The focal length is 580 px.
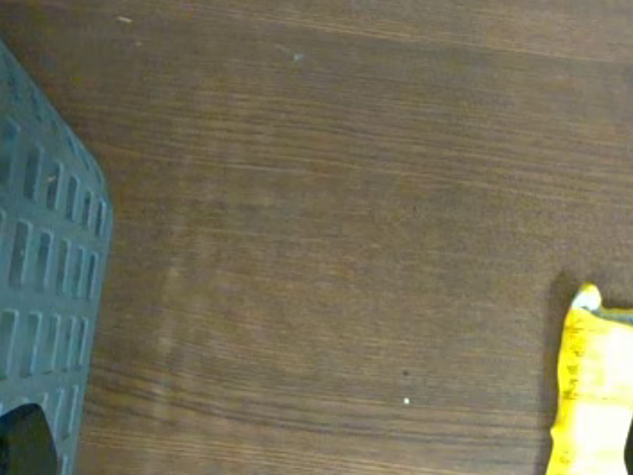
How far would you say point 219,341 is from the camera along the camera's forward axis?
1.225 feet

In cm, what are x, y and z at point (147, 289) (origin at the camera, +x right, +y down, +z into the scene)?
(-10.9, 3.4, 38.2)

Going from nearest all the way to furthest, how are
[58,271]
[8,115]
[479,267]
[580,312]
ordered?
1. [8,115]
2. [58,271]
3. [580,312]
4. [479,267]

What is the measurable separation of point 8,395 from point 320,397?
0.174 metres

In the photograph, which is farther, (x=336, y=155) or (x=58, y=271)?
(x=336, y=155)

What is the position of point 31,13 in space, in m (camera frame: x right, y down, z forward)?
(-0.206, -0.162, 0.426)

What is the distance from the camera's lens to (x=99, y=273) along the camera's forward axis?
14.88 inches

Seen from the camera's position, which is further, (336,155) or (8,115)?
(336,155)

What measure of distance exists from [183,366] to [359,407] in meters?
0.113

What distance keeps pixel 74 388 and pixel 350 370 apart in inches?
6.47

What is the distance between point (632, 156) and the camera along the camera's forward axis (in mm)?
384

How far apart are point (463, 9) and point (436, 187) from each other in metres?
0.135

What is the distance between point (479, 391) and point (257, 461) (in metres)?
0.143

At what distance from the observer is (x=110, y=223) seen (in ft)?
1.275

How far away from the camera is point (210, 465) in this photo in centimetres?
35.9

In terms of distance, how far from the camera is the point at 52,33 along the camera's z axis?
422 millimetres

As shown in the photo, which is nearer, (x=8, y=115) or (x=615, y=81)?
(x=8, y=115)

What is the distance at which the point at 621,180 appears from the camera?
15.00 inches

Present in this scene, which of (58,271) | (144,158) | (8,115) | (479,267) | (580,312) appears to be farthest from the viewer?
(144,158)

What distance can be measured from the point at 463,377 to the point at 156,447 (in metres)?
0.194

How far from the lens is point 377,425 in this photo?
358mm

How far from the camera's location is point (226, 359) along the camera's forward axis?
0.371 metres

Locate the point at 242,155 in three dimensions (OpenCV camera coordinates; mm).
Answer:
(-49, -56, 397)
